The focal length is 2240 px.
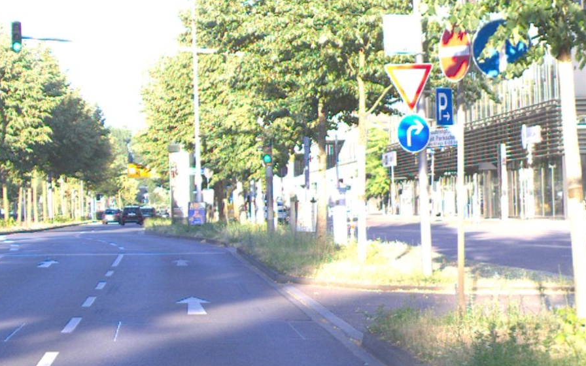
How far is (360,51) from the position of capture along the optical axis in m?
38.4

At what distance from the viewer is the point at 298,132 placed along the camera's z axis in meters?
56.9

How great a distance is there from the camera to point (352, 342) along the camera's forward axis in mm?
22879

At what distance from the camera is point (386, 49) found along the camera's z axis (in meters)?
39.2

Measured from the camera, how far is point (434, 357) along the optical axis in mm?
18618

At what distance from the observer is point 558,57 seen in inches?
729

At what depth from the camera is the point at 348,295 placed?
31963 millimetres

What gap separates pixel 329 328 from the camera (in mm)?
25347

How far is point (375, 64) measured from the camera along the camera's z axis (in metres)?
39.2
